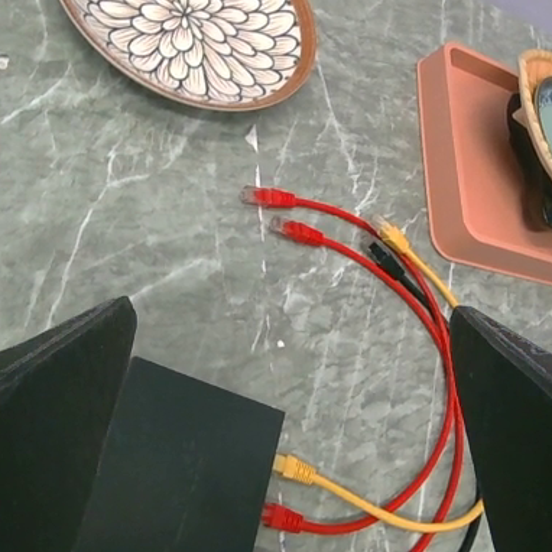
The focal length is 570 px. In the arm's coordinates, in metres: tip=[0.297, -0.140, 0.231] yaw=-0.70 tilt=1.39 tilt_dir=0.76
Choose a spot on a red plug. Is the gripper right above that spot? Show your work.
Red plug: pixel (253, 195)
Where the gripper would land: (95, 429)
Error right in the picture: about 0.078 m
Error up in the picture: about 0.170 m
Picture right, in the arm's axes = (cos(yaw), sin(yaw)) = (cos(-0.70), sin(-0.70)) = (0.765, -0.644)
Picture up, in the arm's axes = (-sin(yaw), cos(yaw)) = (0.644, 0.765)
Move = error right * picture right + error up * picture up = 0.078 * (0.765, -0.644) + 0.170 * (0.644, 0.765) = (0.169, 0.080) m
Target = tip + move = (0.297, -0.140) + (0.169, 0.080) = (0.466, -0.060) m
Length of the move = sqrt(0.169^2 + 0.080^2) = 0.187 m
Lined up (within 0.02 m)? 0.187 >= 0.02, so no
